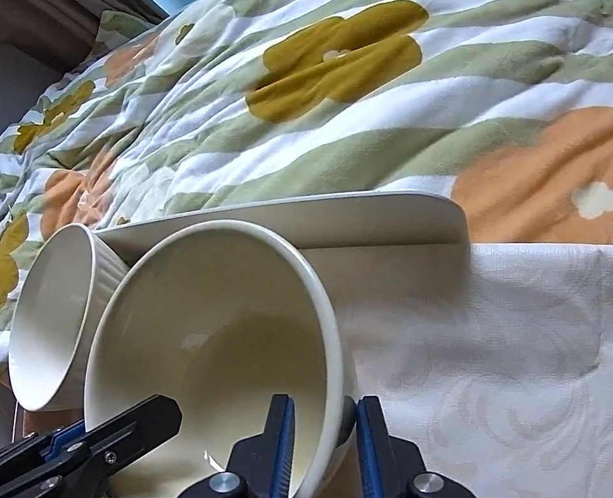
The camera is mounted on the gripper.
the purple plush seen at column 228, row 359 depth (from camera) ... not visible
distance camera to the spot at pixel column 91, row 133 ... 75.6 cm
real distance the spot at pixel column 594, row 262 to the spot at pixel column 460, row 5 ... 51.4 cm
